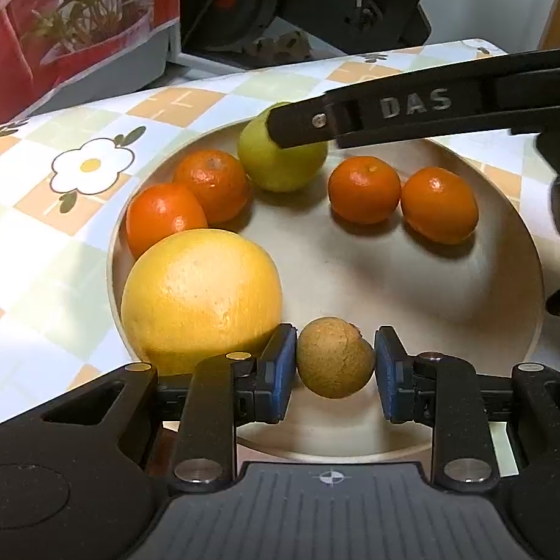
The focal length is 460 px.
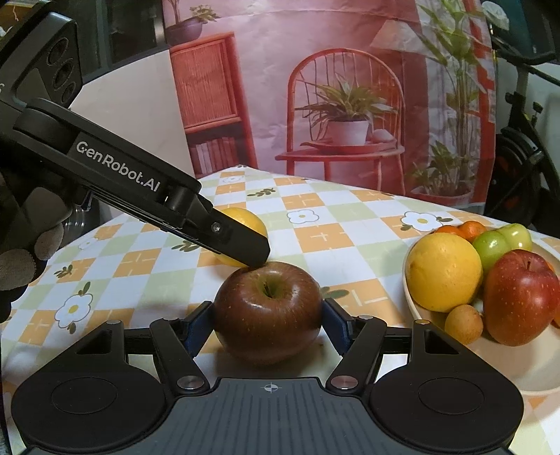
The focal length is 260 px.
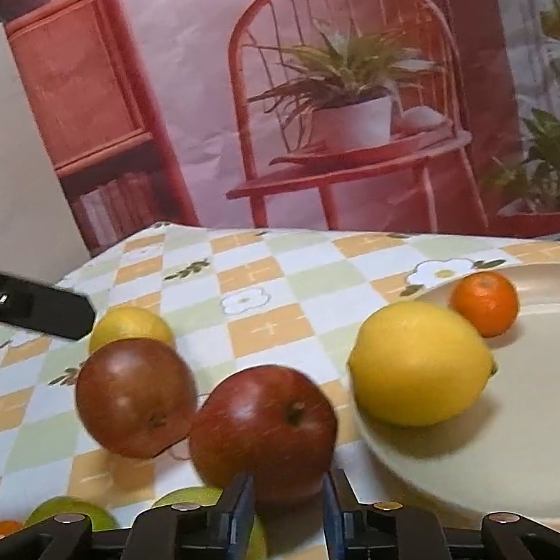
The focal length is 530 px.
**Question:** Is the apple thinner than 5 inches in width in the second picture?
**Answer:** yes

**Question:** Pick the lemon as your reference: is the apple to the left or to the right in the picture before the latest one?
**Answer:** left

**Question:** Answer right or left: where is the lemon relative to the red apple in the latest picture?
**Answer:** right

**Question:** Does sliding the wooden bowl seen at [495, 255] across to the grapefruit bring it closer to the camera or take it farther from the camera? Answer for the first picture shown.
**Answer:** closer

